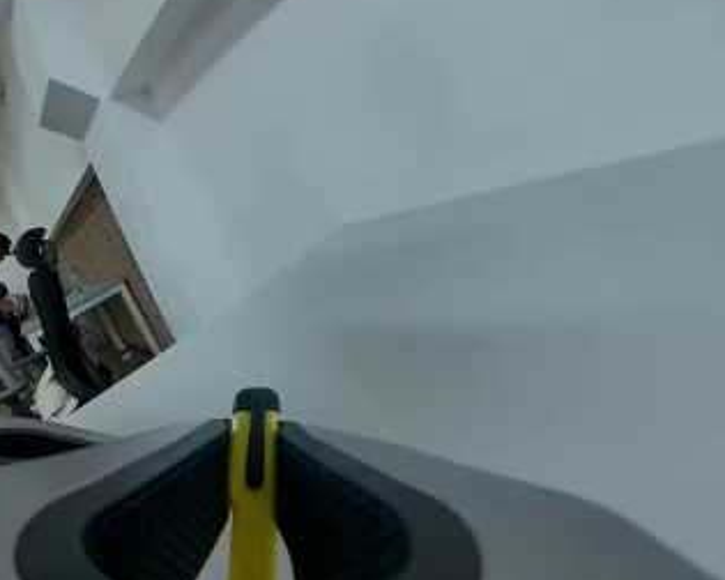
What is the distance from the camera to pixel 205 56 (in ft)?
2.601

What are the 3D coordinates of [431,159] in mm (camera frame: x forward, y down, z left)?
(695, -260, -148)

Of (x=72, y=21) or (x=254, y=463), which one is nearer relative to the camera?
(x=254, y=463)

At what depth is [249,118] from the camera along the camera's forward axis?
2.776 ft

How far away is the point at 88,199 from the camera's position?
1783mm

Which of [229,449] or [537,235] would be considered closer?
[229,449]

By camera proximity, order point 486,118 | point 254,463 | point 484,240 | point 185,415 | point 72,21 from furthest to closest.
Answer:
point 72,21
point 486,118
point 484,240
point 185,415
point 254,463

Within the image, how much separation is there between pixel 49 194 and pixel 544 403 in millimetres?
3126

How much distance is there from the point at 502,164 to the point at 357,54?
363 millimetres

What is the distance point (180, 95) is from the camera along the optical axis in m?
0.916

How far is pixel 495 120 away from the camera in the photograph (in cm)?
59.7

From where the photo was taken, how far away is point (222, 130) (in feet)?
3.002

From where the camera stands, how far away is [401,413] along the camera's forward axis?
9.69 inches

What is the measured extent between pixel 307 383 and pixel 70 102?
134.4 cm

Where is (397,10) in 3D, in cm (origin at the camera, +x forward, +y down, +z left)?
(55.2, -51.8, -9.3)

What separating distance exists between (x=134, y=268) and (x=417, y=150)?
6.298 feet

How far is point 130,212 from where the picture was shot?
112.6 centimetres

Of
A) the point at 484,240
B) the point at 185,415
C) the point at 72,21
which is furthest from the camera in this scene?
the point at 72,21

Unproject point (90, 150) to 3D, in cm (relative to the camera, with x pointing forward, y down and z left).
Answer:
(108.0, -57.7, 110.5)

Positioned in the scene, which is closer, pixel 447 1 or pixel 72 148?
pixel 447 1

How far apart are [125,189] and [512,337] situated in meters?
1.326

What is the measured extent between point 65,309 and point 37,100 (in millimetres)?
919

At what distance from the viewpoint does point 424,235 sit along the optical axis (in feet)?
1.909
